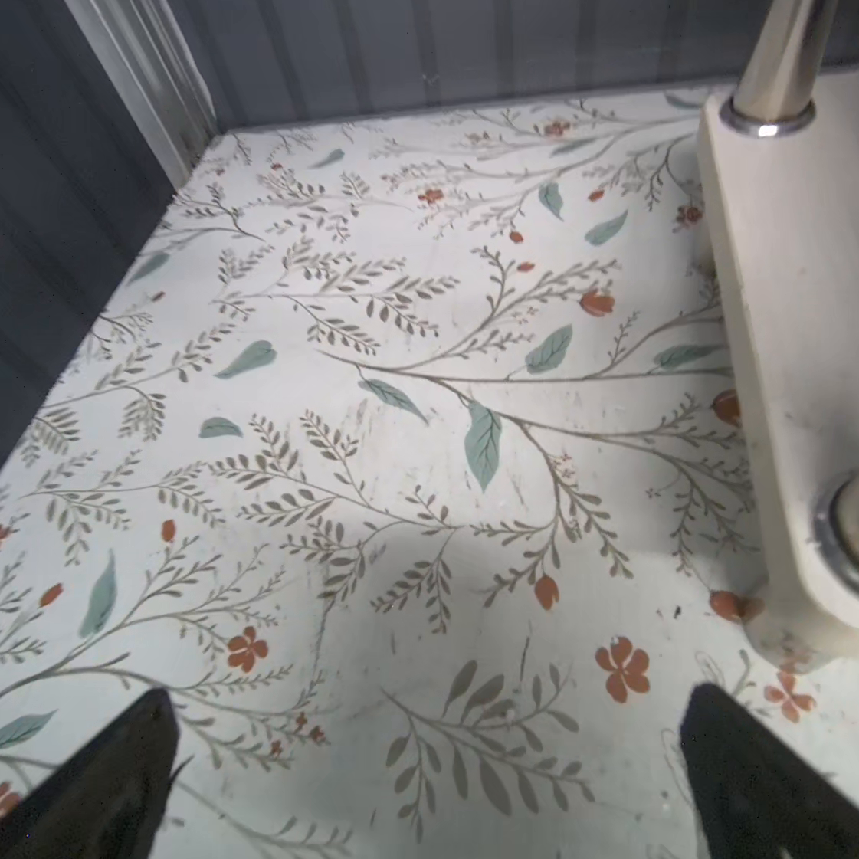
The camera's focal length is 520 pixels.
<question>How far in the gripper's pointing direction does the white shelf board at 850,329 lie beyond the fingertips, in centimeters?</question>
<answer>6.9</answer>
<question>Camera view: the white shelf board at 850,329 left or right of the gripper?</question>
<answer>right</answer>
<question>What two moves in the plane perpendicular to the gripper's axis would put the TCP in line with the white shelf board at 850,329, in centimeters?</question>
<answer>right by 11.2 and up by 4.6</answer>
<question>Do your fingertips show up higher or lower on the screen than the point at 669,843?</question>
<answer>higher</answer>
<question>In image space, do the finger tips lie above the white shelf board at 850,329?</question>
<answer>no</answer>
